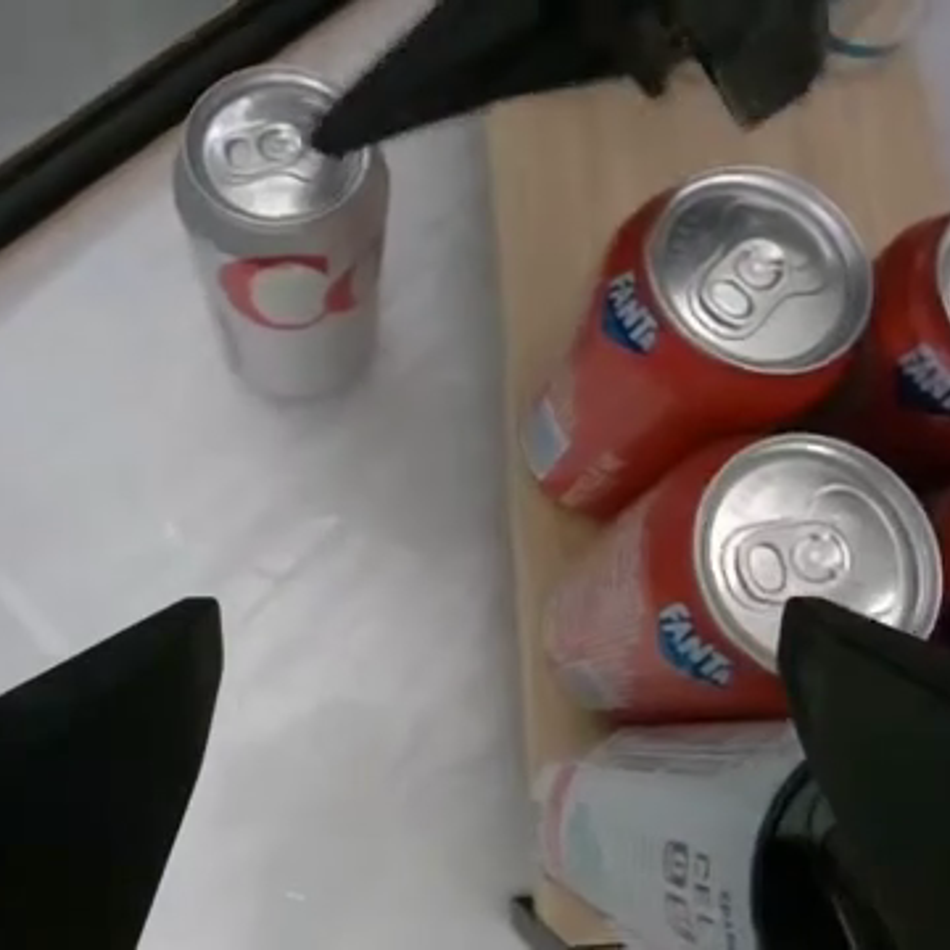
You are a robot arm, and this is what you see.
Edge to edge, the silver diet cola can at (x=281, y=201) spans 6 cm.
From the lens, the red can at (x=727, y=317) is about 19 cm away.
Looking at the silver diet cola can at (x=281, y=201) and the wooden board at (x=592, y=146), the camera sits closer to the silver diet cola can.
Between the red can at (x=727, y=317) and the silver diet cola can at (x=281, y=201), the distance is 13 cm.
